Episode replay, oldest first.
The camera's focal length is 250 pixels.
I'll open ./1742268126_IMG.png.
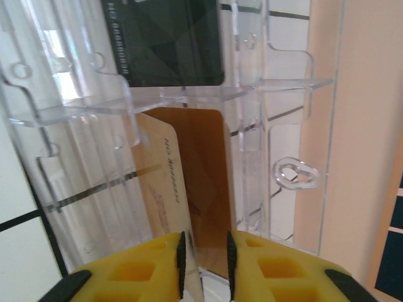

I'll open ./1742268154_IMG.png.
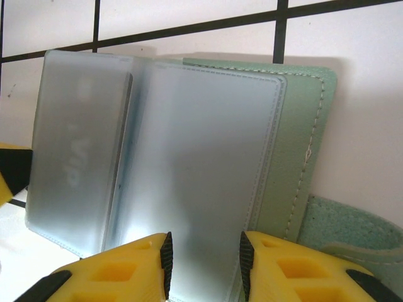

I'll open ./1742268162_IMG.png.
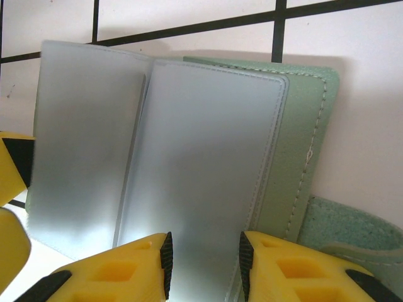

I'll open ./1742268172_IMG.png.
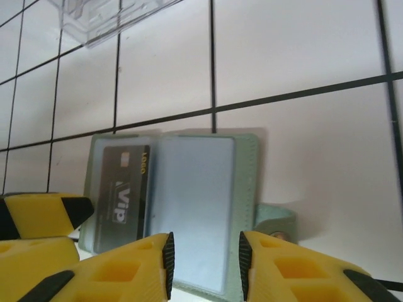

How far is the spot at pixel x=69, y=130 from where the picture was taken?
25.6 centimetres
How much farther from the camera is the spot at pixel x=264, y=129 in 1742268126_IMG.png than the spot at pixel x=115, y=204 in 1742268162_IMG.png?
14.1 centimetres
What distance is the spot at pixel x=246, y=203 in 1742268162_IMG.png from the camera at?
8.9 centimetres
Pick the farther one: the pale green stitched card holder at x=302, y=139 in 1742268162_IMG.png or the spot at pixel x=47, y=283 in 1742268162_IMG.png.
The pale green stitched card holder at x=302, y=139 in 1742268162_IMG.png
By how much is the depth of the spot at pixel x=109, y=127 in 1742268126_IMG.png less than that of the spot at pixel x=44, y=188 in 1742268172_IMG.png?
13.1 centimetres
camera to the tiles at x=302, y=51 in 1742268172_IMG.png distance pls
14.7 centimetres
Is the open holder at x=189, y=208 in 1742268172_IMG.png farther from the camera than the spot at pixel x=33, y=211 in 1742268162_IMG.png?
Yes
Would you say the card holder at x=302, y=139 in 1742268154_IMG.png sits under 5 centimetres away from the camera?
No
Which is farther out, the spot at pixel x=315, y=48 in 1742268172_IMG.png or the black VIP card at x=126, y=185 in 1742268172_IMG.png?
The black VIP card at x=126, y=185 in 1742268172_IMG.png
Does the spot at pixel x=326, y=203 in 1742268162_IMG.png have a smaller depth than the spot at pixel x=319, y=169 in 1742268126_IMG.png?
Yes
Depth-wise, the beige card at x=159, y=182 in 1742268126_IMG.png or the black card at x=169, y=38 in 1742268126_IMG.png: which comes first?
The black card
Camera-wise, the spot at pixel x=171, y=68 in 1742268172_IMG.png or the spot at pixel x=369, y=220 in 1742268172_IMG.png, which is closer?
The spot at pixel x=369, y=220 in 1742268172_IMG.png
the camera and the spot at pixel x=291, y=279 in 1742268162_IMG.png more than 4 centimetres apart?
Yes
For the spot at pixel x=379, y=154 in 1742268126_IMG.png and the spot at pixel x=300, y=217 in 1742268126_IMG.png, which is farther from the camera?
The spot at pixel x=300, y=217 in 1742268126_IMG.png
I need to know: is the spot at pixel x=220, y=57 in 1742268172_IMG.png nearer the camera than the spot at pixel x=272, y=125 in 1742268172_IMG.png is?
No
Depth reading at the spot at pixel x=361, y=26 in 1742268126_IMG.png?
27.7 centimetres
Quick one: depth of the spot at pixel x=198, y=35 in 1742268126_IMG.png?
8.2 centimetres
